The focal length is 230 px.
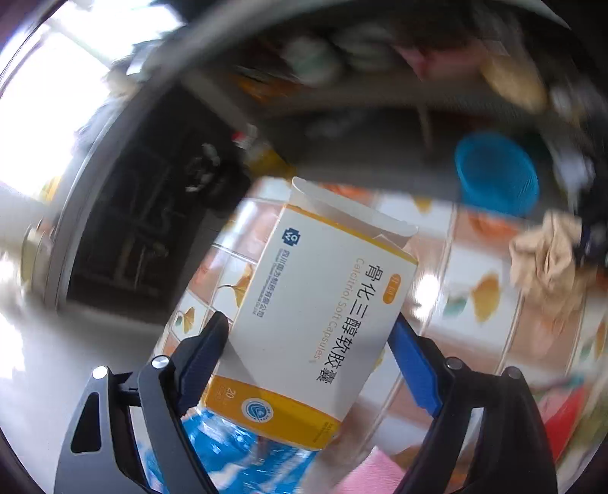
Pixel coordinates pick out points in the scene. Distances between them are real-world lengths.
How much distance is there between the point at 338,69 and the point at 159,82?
2.119ft

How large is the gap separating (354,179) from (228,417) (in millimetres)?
869

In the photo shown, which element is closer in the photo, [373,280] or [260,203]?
[373,280]

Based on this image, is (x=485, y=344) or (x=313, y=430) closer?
(x=313, y=430)

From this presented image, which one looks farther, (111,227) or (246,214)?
(111,227)

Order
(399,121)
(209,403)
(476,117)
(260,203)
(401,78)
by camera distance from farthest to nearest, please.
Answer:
(399,121) → (476,117) → (401,78) → (260,203) → (209,403)

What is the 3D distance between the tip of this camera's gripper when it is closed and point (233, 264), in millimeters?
229

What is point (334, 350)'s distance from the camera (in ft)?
0.290

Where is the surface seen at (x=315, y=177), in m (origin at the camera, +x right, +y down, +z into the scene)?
(0.050, -0.325, 0.931)

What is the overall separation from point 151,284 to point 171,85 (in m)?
1.067

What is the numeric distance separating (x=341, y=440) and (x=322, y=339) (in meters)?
0.192

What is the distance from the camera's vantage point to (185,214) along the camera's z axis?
1.167 meters

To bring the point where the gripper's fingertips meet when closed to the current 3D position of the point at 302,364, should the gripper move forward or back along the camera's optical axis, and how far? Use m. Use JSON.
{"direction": "back", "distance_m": 0.043}

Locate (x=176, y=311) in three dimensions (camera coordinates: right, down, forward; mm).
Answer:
(-229, 100, 368)

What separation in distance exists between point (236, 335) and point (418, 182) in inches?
31.64

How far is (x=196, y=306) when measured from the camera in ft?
1.134

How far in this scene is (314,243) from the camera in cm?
9.0

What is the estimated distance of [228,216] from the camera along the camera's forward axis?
3.655 feet

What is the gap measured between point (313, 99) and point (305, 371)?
0.760 m

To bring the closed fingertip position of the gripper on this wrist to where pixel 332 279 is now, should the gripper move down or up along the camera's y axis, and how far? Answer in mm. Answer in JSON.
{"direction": "up", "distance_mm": 26}

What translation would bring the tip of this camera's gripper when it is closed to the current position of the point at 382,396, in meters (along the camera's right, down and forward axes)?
(0.077, 0.102, 0.058)

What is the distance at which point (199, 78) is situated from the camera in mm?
573

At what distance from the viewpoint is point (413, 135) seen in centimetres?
76.9

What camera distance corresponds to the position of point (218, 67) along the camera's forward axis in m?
0.564

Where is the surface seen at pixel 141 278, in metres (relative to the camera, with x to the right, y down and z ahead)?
(-0.934, 0.130, 1.108)

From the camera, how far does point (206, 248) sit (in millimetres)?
1118

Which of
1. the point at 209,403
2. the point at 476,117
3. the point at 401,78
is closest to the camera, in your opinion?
the point at 209,403
